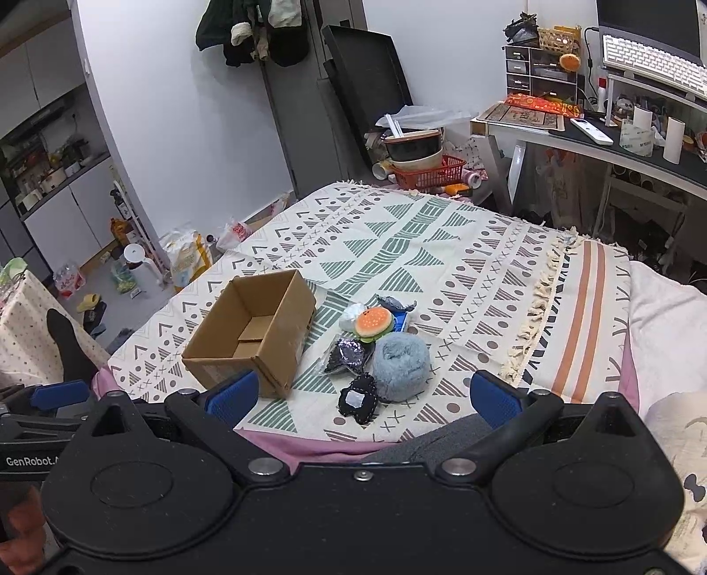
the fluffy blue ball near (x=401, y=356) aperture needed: 3.0 in.
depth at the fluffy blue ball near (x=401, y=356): 17.0 in.
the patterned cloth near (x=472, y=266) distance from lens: 23.9 in.
